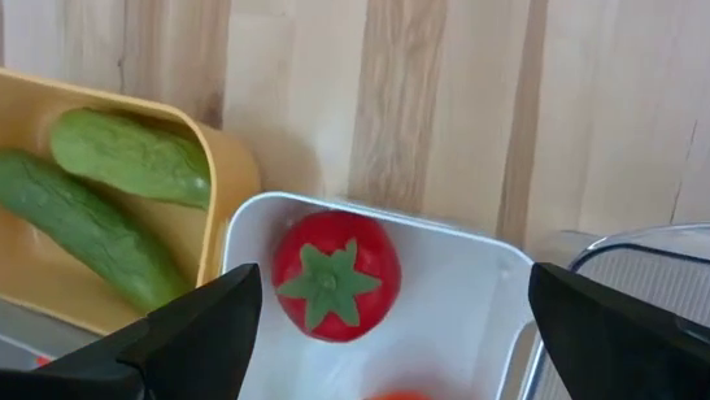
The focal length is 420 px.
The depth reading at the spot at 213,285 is 3.6 in.
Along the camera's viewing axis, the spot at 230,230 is 7.4 in out.
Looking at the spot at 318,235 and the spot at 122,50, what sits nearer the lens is the spot at 318,235.
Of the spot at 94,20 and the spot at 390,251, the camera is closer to the spot at 390,251.
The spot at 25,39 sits 11.9 in from the camera.
